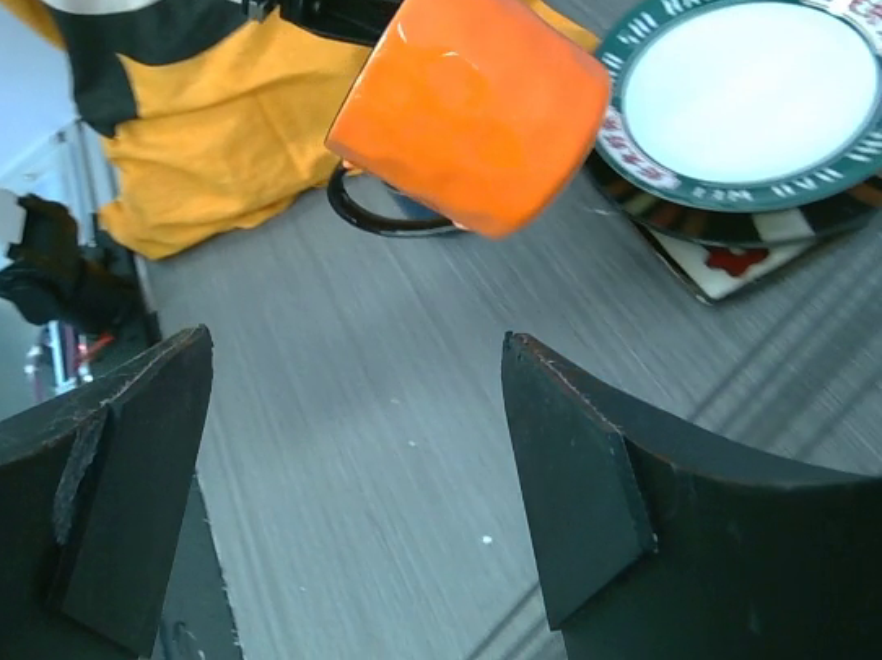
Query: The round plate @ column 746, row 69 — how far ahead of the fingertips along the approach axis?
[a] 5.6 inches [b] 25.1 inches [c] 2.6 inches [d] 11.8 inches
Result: d
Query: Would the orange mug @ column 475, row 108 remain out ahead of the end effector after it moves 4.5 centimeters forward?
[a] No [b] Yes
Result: b
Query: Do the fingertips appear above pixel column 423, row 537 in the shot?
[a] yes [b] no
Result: a
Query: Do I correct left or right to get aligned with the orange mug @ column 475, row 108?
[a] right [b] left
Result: a
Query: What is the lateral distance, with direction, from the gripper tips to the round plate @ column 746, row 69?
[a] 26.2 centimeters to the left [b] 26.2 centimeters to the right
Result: b
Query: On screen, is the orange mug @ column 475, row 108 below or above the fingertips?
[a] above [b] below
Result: a
